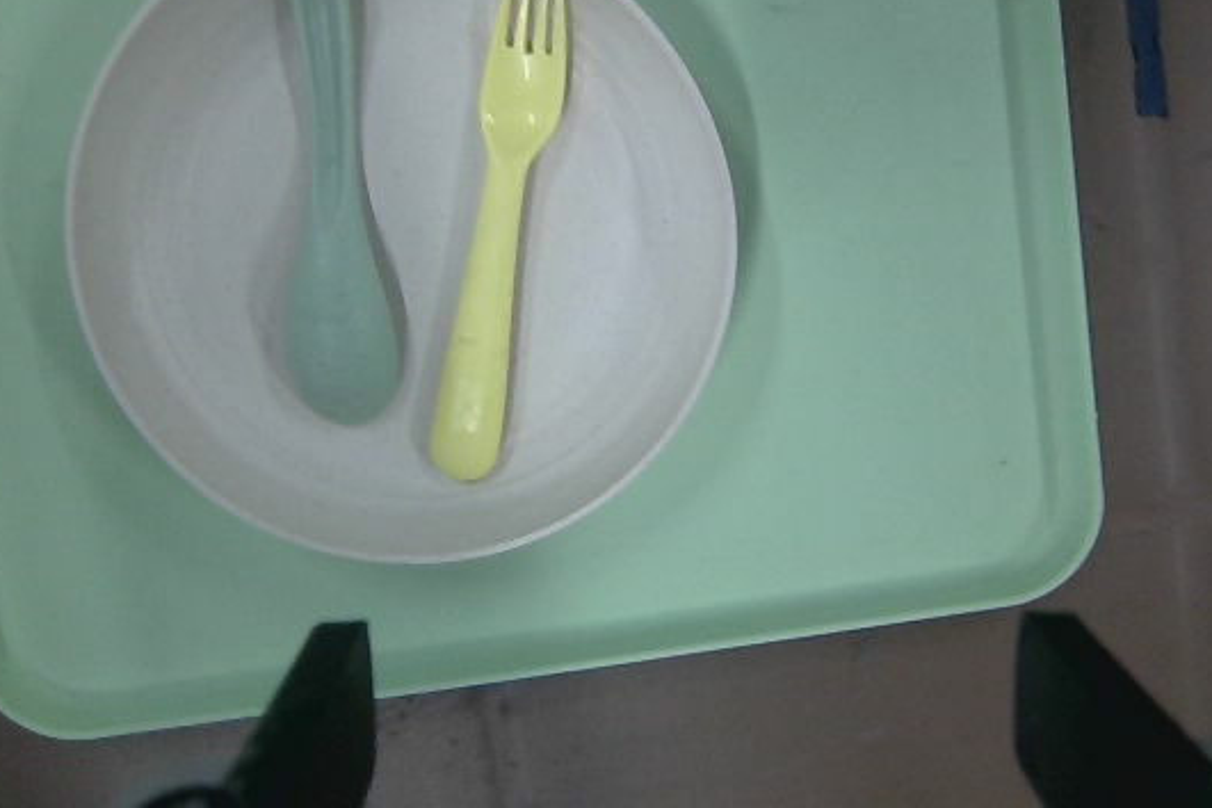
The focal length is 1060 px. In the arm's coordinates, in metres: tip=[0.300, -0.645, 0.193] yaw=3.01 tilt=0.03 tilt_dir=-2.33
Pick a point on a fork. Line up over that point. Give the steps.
Fork: at (526, 71)
Going straight down, the gripper lands at: (641, 399)
Error right in the image ≈ -0.033 m
Error up in the image ≈ 0.104 m
Image right, in the arm's axes = (cos(yaw), sin(yaw)) = (cos(3.01), sin(3.01)) = (-0.991, 0.131)
Image up, in the arm's axes = (-sin(yaw), cos(yaw)) = (-0.131, -0.991)
Move = error right * image right + error up * image up = -0.033 * (-0.991, 0.131) + 0.104 * (-0.131, -0.991) = (0.019, -0.107) m
Target = tip + move = (0.300, -0.645) + (0.019, -0.107) = (0.319, -0.752) m
Length of the move = sqrt(0.019^2 + (-0.107)^2) = 0.109 m
Lined up to begin with (within 0.02 m)? 0.109 >= 0.02, so no
